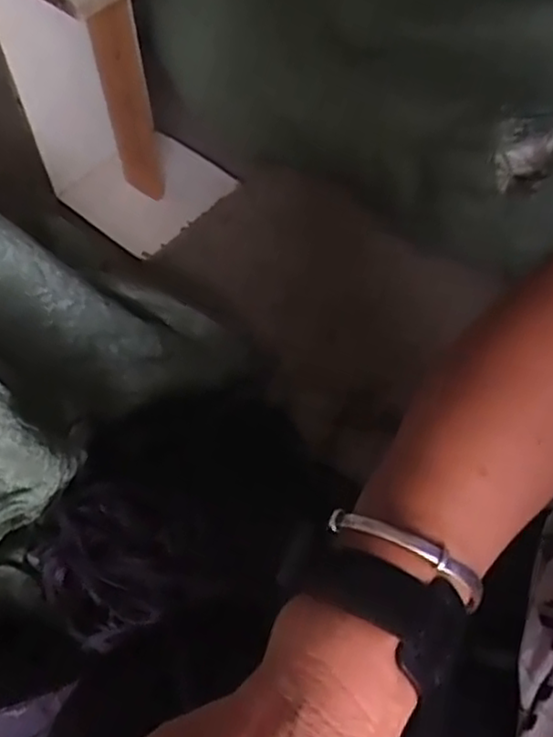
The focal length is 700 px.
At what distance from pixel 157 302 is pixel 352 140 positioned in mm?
351

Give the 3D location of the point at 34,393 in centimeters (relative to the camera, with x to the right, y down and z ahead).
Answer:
(-29.4, 3.0, 83.7)

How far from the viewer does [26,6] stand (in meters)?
0.762

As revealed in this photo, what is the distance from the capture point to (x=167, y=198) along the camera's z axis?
104.3 centimetres

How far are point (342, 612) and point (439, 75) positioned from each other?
29.37 inches

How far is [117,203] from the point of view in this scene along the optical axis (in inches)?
40.81

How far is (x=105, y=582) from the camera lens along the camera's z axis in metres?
0.639

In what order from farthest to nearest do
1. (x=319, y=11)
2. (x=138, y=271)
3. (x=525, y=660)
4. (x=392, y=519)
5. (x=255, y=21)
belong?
(x=138, y=271) → (x=255, y=21) → (x=319, y=11) → (x=525, y=660) → (x=392, y=519)

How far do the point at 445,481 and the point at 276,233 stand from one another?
756 millimetres

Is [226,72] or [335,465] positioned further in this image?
[226,72]

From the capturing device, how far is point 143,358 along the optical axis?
86.6cm

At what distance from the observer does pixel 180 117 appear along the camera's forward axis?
1103mm

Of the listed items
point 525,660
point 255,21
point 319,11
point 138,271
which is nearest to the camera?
point 525,660

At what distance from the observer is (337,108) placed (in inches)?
36.06

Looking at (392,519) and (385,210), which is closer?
(392,519)

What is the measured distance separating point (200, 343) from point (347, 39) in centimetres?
41.3

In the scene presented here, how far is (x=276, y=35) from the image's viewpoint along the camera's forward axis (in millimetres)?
888

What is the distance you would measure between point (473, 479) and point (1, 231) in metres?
0.614

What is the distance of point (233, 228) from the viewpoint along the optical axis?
39.65 inches

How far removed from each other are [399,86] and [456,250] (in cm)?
23.4

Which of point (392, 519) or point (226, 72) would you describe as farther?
point (226, 72)

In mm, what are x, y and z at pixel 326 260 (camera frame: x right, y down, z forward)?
(70, -153, 986)

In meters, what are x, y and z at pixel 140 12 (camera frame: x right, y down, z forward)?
(-0.193, -0.508, 0.953)
